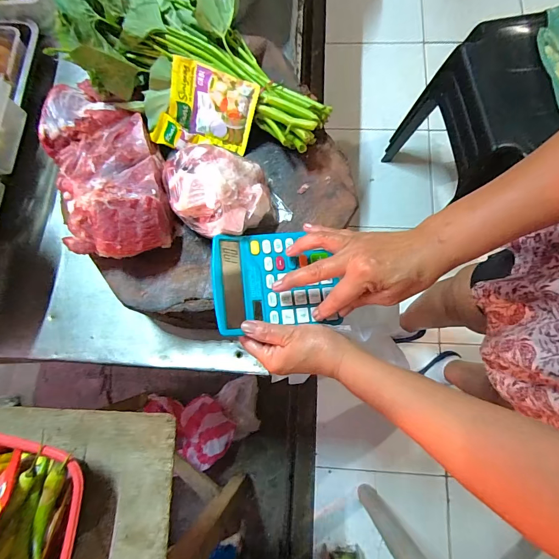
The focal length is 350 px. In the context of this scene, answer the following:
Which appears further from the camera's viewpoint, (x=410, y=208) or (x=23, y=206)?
(x=410, y=208)

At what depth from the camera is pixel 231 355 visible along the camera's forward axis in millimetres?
515

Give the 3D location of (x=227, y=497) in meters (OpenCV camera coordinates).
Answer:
(-0.130, 0.542, 0.868)

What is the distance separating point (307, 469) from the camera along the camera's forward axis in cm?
113.5

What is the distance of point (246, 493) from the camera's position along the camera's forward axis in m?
1.10

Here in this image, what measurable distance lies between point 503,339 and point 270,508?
938 millimetres

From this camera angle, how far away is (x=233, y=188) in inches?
15.32

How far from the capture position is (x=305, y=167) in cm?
47.1

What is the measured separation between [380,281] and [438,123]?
47.69 inches

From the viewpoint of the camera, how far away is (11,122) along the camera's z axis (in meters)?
0.54

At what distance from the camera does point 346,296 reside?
354 mm

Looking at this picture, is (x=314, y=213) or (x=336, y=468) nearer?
(x=314, y=213)

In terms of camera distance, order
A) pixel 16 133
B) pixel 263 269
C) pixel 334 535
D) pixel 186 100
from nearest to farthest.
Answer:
pixel 263 269 < pixel 186 100 < pixel 16 133 < pixel 334 535

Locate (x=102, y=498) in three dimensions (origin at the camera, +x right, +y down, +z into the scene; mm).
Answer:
(-173, 213, 341)

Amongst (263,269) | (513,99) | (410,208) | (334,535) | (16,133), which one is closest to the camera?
(263,269)

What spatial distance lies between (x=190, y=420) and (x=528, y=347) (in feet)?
3.08

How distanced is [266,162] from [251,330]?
23.4 centimetres

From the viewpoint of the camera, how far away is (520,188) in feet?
1.06

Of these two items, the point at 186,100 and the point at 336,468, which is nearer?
the point at 186,100

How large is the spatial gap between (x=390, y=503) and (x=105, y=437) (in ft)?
3.13

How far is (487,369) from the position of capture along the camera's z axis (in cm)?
50.1

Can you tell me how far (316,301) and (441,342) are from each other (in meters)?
0.89

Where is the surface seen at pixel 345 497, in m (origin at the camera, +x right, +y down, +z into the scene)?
(0.195, 0.641, 1.029)
